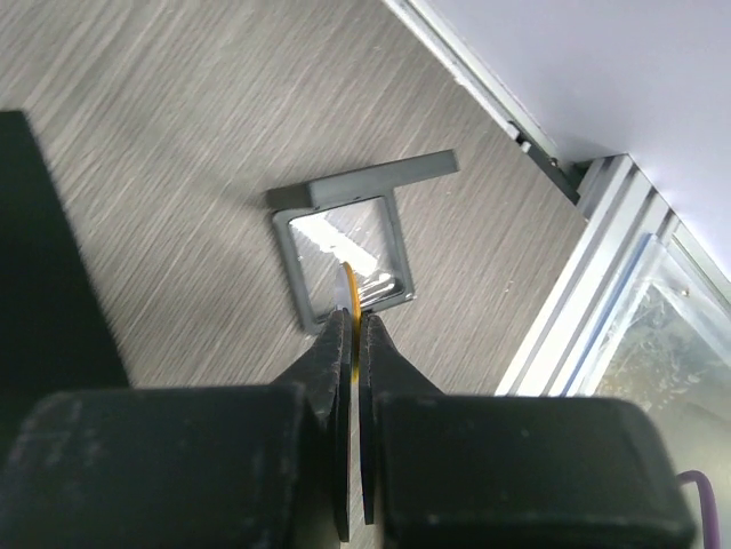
When the surface at (541, 199) and the surface at (376, 61) are compared by distance to the camera, the closer is the surface at (376, 61).
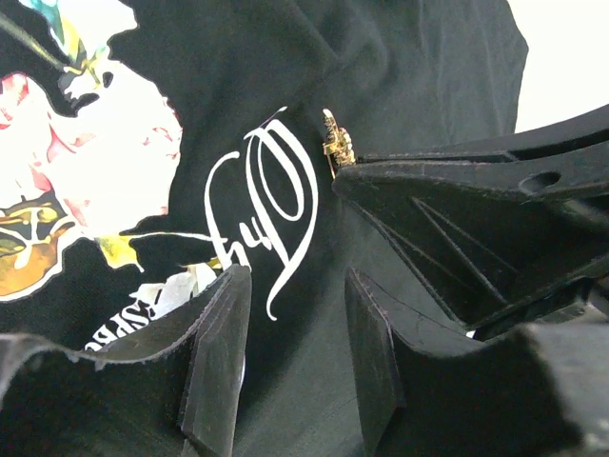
When the surface at (324, 362) and the surface at (379, 223) are compared by distance to the camera, the closer is the surface at (379, 223).
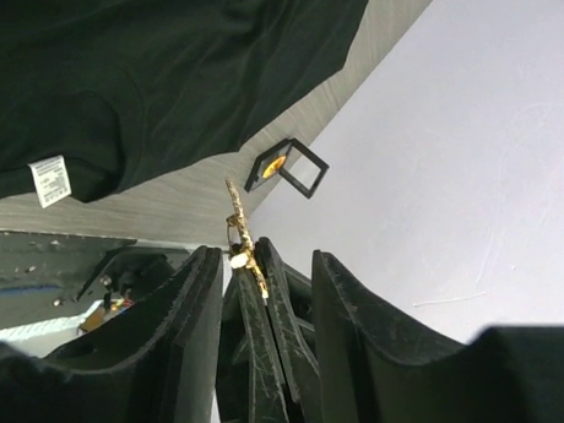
When the surface at (403, 224) and the surface at (117, 6) are compared by distance to the camera, the closer is the surface at (117, 6).
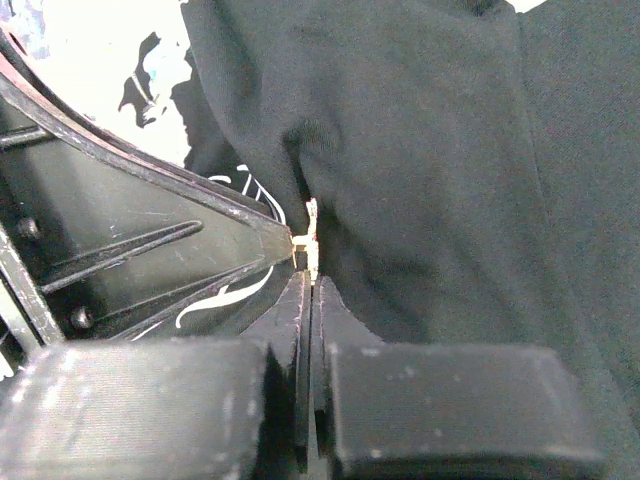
When the surface at (18, 115) and the surface at (580, 455) are compared by distance to the camera, the closer is the surface at (580, 455).
